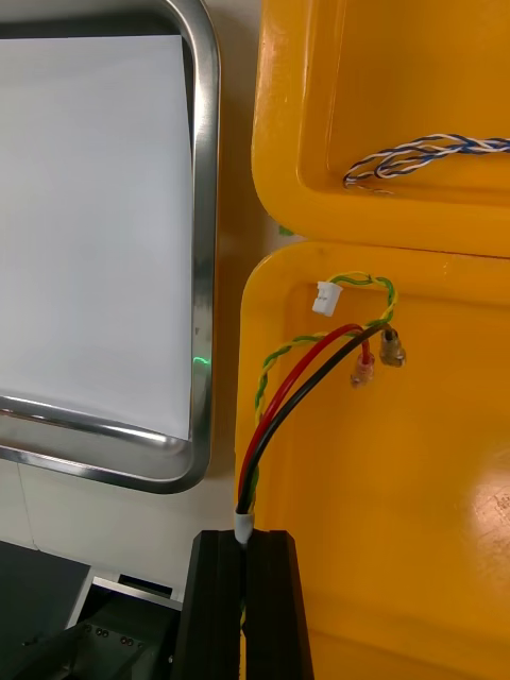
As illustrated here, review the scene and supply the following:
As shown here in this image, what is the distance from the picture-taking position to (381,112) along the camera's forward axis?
0.181 metres

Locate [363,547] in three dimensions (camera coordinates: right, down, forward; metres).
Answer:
(0.075, 0.132, 0.265)

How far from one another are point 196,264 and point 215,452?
0.436 ft

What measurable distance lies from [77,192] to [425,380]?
0.210 m

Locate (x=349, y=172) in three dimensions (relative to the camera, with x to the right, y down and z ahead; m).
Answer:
(0.046, -0.075, 0.187)

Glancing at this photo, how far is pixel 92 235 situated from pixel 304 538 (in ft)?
0.749

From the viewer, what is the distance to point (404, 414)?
0.746 feet

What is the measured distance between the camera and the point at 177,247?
22.2 centimetres

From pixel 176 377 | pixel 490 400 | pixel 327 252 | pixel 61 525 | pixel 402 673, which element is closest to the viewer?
pixel 327 252

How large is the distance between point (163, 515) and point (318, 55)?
0.953 feet

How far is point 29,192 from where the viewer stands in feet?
0.758

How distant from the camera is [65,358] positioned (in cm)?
26.7

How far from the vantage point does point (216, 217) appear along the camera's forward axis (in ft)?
0.605

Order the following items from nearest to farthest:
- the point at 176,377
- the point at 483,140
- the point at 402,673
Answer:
1. the point at 483,140
2. the point at 176,377
3. the point at 402,673

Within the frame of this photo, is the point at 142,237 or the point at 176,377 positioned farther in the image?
the point at 176,377

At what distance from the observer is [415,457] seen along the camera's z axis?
0.234 m

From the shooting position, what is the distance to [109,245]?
231 mm

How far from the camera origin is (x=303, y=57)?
127 mm

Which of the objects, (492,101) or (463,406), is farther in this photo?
(463,406)

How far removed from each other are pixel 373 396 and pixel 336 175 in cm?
11.6

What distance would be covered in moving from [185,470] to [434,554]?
0.160m

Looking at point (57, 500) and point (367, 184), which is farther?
point (57, 500)

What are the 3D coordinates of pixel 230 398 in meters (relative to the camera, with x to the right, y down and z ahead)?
(-0.010, 0.036, 0.254)
